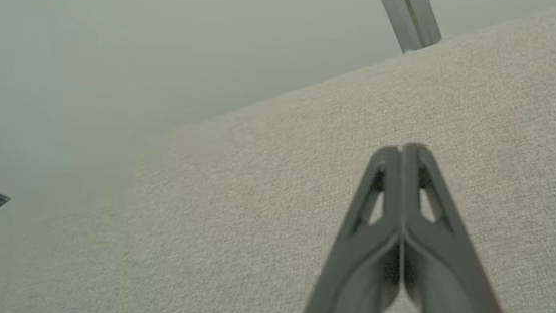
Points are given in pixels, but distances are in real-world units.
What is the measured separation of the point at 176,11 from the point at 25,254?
0.481m

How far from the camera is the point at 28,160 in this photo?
1.192 m

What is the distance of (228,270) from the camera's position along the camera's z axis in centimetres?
37.4

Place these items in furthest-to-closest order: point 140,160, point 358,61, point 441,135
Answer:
point 358,61, point 140,160, point 441,135

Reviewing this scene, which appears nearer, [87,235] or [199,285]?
[199,285]

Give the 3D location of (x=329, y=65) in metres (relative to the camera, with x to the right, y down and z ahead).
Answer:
(0.095, -0.163, 0.891)

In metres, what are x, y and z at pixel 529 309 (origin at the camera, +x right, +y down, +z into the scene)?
(0.127, 0.079, 0.237)

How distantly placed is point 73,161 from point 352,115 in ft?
2.816

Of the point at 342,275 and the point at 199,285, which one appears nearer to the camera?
the point at 342,275

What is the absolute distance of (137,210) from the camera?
0.520 metres

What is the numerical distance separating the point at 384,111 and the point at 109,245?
0.904 ft

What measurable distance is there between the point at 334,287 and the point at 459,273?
0.019 m

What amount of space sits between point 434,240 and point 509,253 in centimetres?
21.7

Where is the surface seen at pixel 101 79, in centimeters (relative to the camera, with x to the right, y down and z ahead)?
(-32.5, -14.8, 101.7)

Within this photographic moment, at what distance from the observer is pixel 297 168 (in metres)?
0.433

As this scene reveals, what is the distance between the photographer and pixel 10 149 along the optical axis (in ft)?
3.870

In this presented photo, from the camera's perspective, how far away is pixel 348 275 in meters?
0.075

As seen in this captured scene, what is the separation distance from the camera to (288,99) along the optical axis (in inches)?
22.93

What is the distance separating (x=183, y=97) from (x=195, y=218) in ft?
1.921

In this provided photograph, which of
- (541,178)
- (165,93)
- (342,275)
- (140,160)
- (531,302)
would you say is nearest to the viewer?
(342,275)

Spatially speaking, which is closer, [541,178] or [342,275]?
[342,275]

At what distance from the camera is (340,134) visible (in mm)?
445

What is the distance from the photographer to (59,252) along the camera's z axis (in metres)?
0.530
